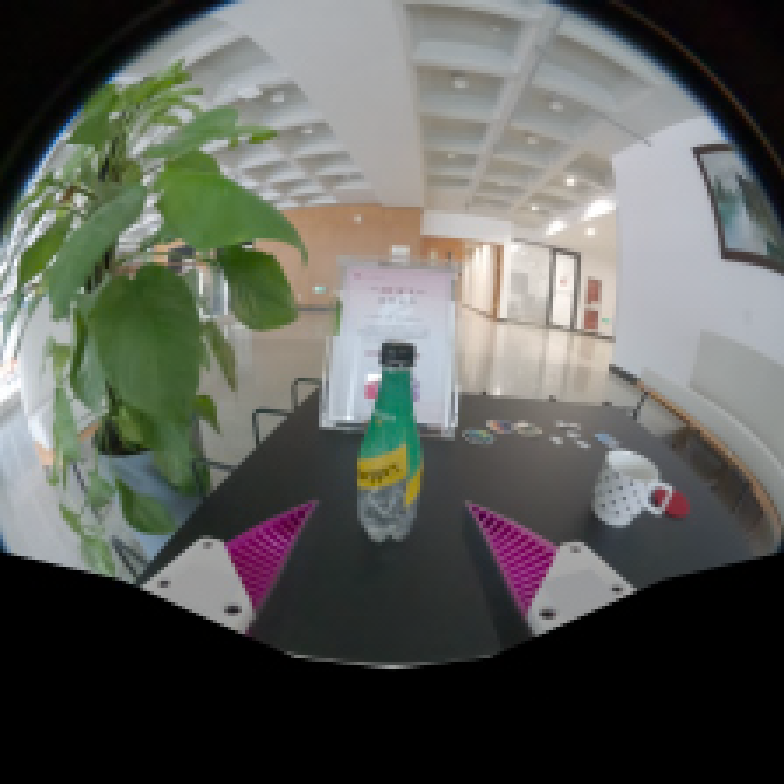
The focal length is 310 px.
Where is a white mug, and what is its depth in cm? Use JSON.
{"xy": [628, 481], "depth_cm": 28.0}
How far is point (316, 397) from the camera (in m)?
0.713
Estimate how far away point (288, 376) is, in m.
2.531
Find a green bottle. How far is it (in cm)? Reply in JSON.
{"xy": [390, 456], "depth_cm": 26.5}
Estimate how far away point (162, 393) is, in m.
0.320
